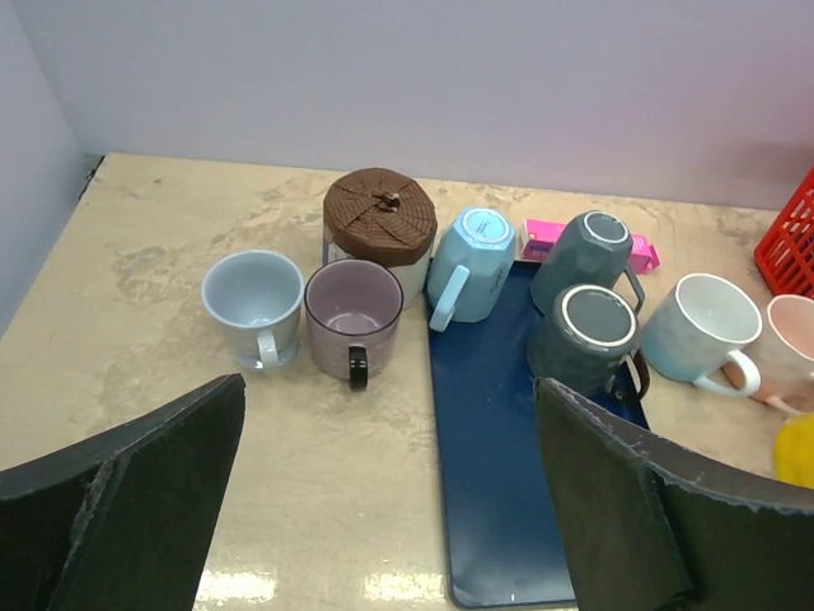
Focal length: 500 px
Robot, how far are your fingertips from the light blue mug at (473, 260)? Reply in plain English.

Estimated at 34.2 centimetres.

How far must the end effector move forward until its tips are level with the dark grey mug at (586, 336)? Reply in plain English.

Approx. 19.8 centimetres.

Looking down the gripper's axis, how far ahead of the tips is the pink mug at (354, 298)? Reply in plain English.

Close to 26.0 centimetres.

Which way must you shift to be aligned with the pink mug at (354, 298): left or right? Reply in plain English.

Left, that's it.

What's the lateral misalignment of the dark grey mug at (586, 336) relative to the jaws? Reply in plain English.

I'd say 16.5 centimetres to the right.

